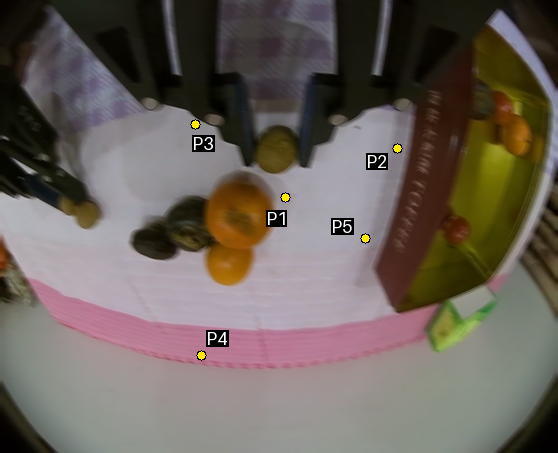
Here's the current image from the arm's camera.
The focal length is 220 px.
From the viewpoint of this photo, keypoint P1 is 0.148 metres away.
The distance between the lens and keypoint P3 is 0.117 metres.
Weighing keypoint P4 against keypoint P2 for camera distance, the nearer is keypoint P2.
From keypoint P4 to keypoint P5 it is 0.326 metres.
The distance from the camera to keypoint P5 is 0.172 metres.
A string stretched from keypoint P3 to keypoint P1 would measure 0.077 metres.
